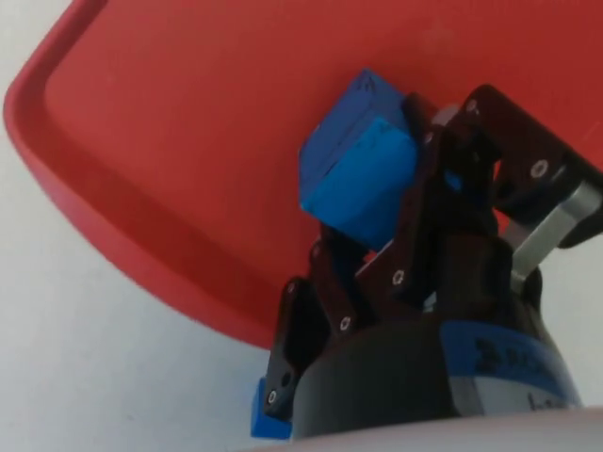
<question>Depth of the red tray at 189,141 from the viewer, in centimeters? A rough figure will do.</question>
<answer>About 29cm</answer>
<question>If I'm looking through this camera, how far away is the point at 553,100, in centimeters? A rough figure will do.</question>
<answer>About 29cm</answer>
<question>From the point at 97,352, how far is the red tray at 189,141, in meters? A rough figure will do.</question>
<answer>About 0.18m</answer>
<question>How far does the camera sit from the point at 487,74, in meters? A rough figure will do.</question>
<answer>About 0.28m</answer>
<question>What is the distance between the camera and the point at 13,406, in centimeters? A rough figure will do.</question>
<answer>About 41cm</answer>
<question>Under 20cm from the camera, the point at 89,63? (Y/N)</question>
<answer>N</answer>
